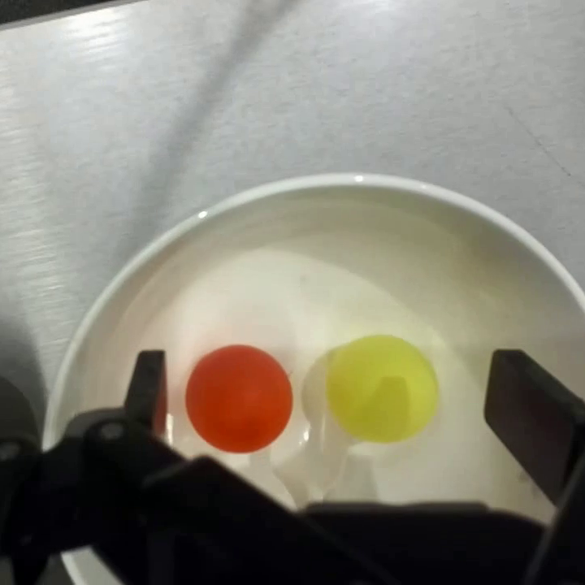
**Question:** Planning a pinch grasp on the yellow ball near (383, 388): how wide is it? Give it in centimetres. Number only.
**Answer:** 3.9

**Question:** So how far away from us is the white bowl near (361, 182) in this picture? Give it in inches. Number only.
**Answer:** 6.5

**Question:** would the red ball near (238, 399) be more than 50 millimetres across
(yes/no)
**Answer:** No

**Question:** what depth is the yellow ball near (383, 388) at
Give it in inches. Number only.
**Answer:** 8.4

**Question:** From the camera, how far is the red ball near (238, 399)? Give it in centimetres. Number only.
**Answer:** 21.2

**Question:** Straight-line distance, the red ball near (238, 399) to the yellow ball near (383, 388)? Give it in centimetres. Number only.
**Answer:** 5.2

